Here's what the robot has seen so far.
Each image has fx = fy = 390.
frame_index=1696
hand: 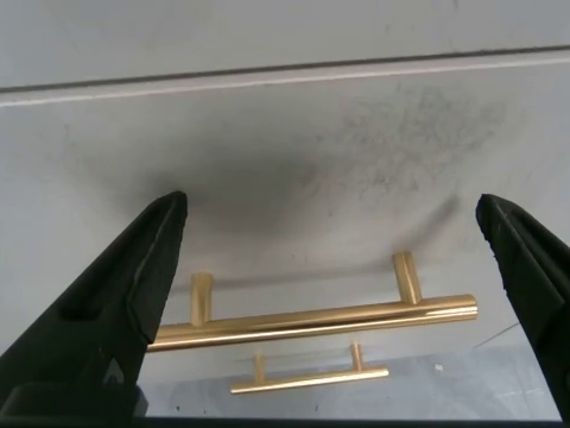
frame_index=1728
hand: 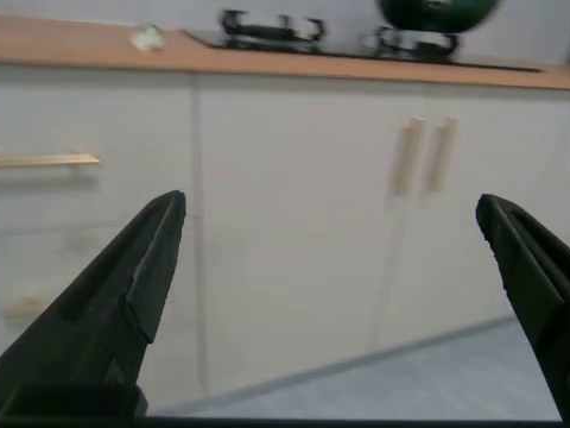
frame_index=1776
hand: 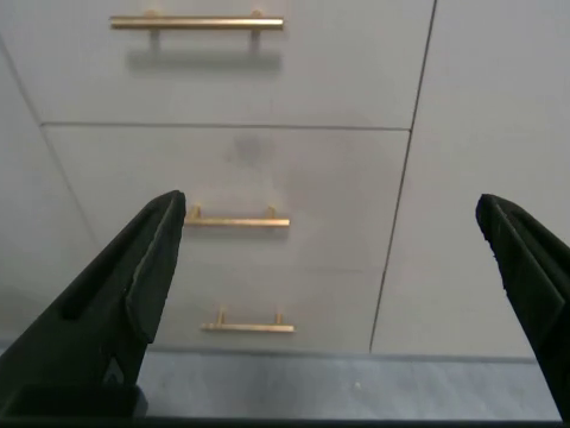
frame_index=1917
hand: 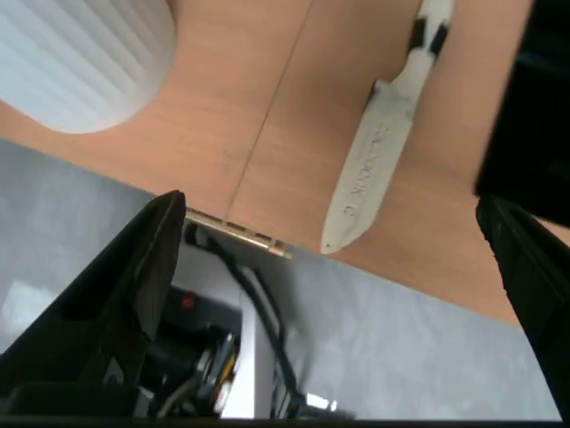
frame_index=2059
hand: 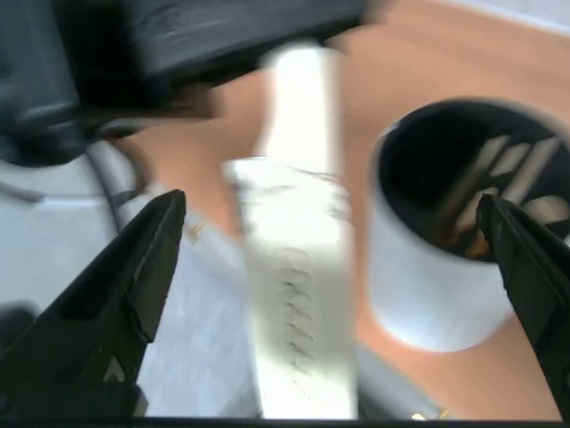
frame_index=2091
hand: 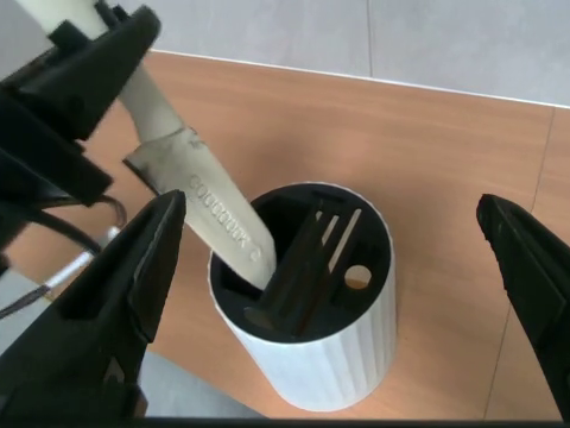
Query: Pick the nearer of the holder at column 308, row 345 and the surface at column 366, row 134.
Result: That would be the holder at column 308, row 345.
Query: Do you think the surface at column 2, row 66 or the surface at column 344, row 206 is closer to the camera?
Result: It looks like the surface at column 344, row 206 is nearer.
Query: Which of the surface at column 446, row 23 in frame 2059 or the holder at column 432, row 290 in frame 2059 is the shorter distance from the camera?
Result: Looks like the holder at column 432, row 290 in frame 2059.
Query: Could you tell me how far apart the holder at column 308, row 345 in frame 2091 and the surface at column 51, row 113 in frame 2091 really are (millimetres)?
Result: It's about 203 millimetres.
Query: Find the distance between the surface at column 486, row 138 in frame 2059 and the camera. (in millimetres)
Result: Close to 288 millimetres.
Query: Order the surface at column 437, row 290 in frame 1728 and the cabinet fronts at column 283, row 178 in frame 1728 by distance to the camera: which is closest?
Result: The cabinet fronts at column 283, row 178 in frame 1728 is nearer the lens.
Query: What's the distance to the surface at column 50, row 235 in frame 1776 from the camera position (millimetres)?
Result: 575 millimetres from the camera.
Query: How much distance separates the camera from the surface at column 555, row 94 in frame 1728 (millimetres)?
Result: I'd estimate 866 millimetres.
